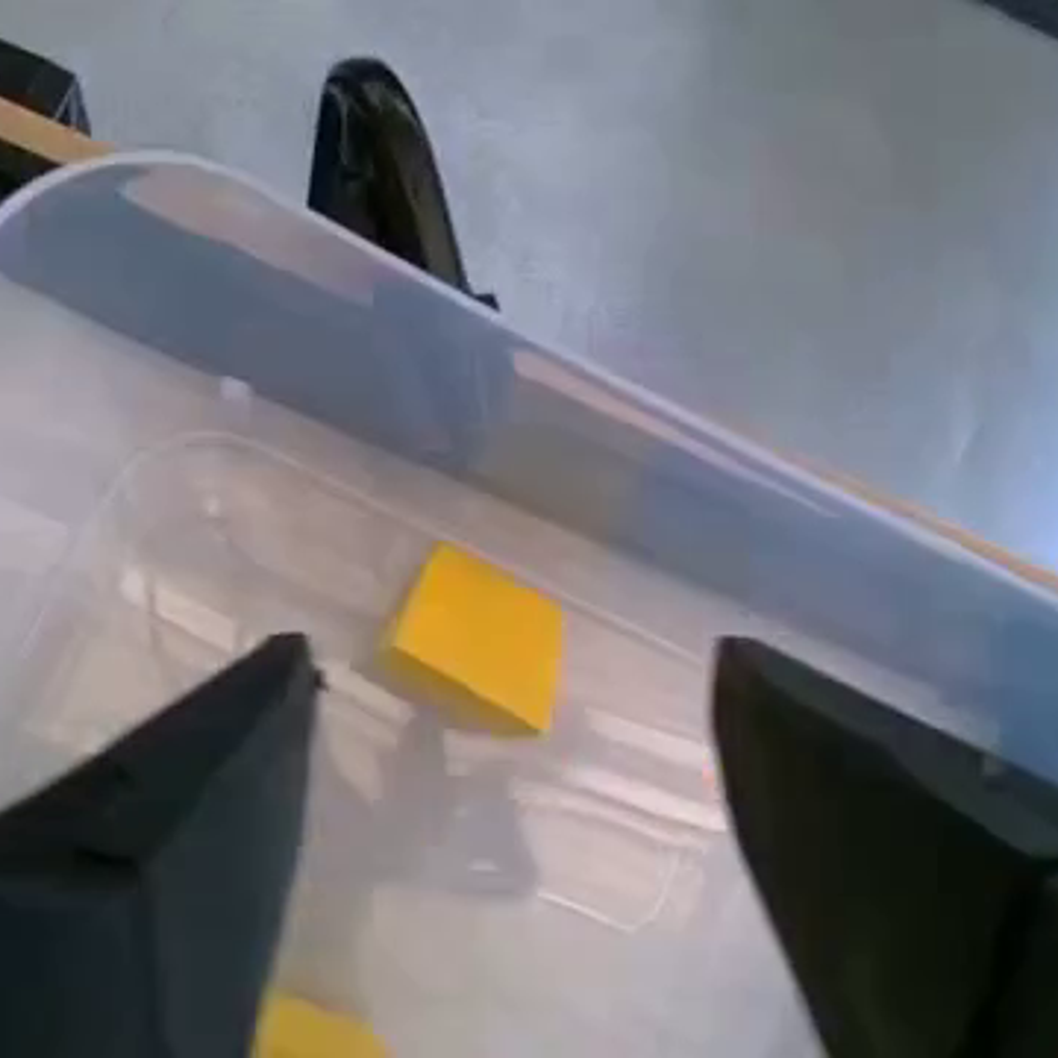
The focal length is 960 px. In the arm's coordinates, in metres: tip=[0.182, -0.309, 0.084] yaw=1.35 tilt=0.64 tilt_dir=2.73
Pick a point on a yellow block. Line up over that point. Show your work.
Yellow block: at (471, 645)
Spot straight below the gripper: (408, 734)
Gap right in the image ≈ 0.011 m
Gap up in the image ≈ 0.017 m
Image right, in the arm's axes = (cos(yaw), sin(yaw)) = (cos(1.35), sin(1.35)) = (0.219, 0.976)
Image up, in the arm's axes = (-sin(yaw), cos(yaw)) = (-0.976, 0.219)
Move = gap right × image right + gap up × image up = 0.011 × (0.219, 0.976) + 0.017 × (-0.976, 0.219) = (-0.014, 0.014) m
New position = tip + move = (0.182, -0.309) + (-0.014, 0.014) = (0.168, -0.295) m
Length of the move = √((-0.014)² + 0.014²) = 0.01980 m
Already lined up (within 0.02 m)? 0.01980 < 0.02, so yes
